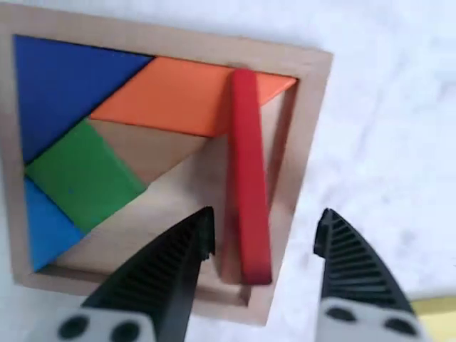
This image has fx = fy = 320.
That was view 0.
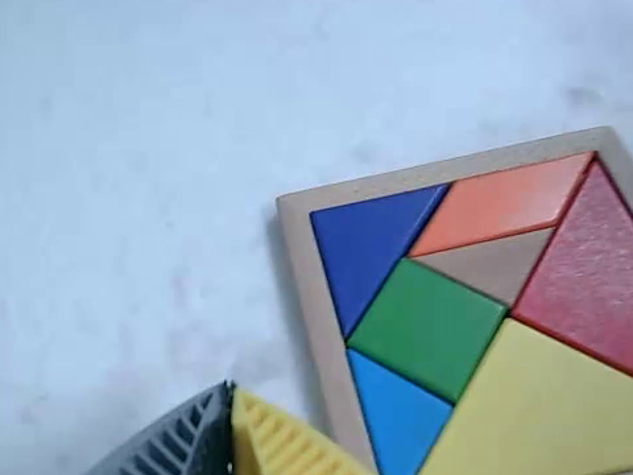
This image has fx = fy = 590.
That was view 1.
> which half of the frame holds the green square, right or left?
right
